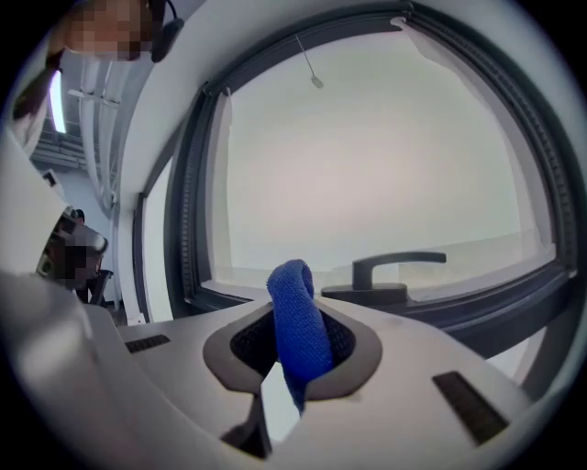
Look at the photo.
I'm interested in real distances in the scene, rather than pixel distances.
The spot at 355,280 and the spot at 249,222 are 244 mm apart.
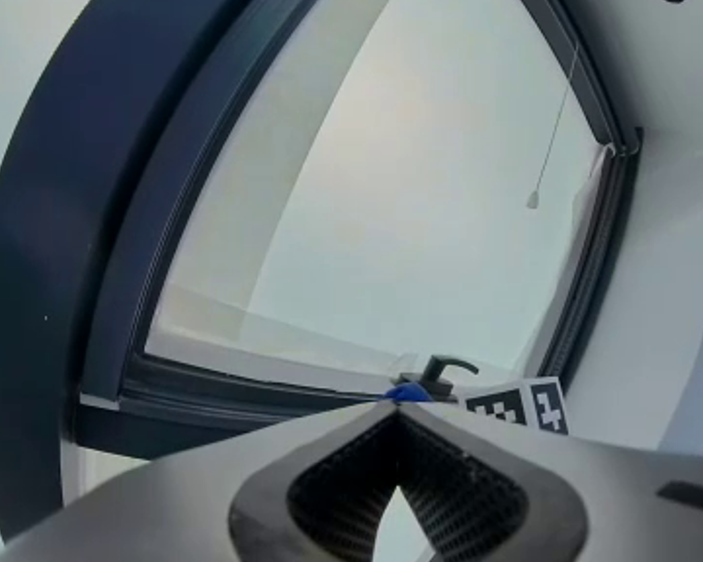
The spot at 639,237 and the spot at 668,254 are 91 mm apart.
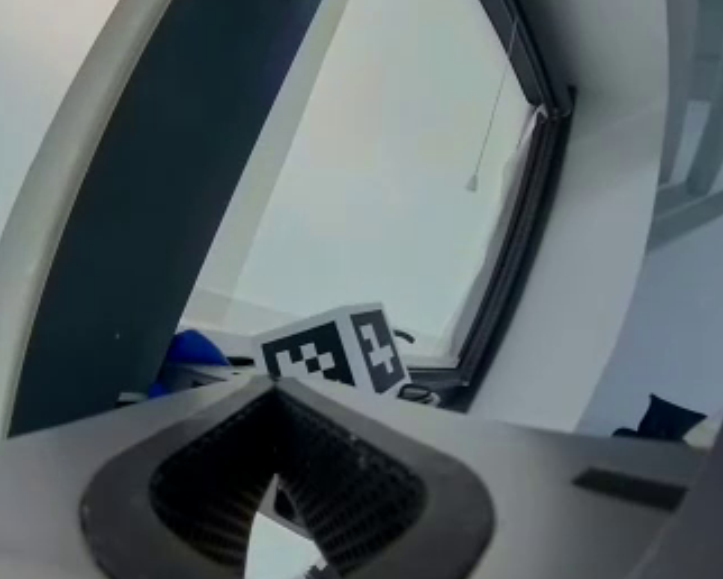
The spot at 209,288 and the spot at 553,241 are 857 mm apart.
